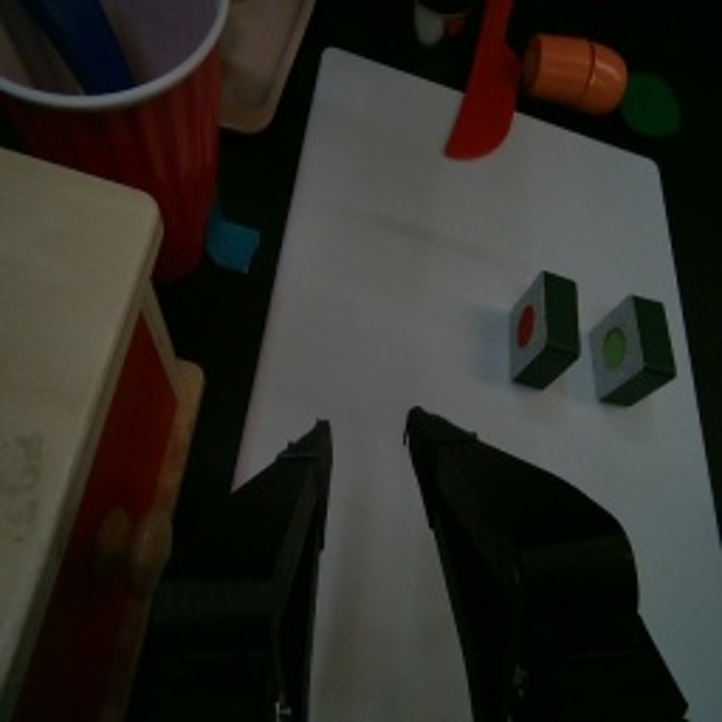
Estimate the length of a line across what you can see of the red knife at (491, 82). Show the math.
Real size ≈ 3.8 cm
Edges: (468, 76), (517, 89)
Size in the image = √((517 − 468)² + (89 − 76)²) = 51 px
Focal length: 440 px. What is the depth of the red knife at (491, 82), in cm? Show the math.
Depth = focal length × real size ÷ size in the image = 440 × 3.8 ÷ 51 = 32.8 cm
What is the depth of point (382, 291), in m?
0.246
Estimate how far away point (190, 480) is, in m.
0.198
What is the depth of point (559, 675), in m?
0.065
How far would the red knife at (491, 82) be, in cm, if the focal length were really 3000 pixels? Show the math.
Depth = focal length × real size ÷ size in the image = 3000 × 3.8 ÷ 51 = 223.5 cm
